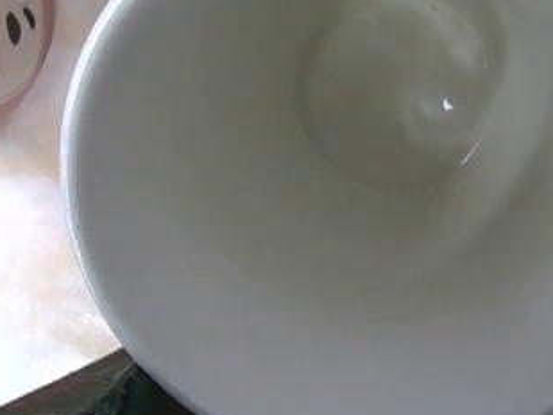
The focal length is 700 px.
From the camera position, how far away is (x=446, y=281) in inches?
5.10

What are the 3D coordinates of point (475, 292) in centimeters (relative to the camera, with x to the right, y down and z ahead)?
(3.6, 1.5, 12.2)

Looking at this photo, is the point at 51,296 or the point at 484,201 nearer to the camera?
the point at 484,201

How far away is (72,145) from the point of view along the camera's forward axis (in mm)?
95

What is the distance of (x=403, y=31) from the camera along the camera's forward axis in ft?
0.53

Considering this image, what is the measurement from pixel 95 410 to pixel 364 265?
0.07 metres

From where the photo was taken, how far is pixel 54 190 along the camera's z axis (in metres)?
0.22

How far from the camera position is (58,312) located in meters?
0.23

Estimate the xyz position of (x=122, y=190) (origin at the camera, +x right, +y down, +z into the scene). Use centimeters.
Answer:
(-2.1, -0.2, 10.5)

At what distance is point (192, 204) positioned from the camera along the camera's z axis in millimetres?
121

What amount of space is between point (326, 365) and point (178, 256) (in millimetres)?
30

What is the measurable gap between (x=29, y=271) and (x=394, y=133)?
0.407ft

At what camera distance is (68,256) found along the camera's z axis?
0.23 metres

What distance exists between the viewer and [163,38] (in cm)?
10.1

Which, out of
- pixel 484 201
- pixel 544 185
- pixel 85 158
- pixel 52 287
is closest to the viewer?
pixel 85 158

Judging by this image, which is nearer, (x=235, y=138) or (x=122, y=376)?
(x=122, y=376)

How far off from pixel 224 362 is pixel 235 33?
0.05 metres

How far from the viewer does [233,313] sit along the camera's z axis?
118 millimetres

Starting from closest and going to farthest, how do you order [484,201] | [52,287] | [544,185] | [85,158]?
[85,158] → [544,185] → [484,201] → [52,287]

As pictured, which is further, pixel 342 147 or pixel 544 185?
pixel 342 147

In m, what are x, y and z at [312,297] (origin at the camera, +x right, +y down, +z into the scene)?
(0.007, 0.016, 0.129)

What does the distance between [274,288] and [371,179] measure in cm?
5.5
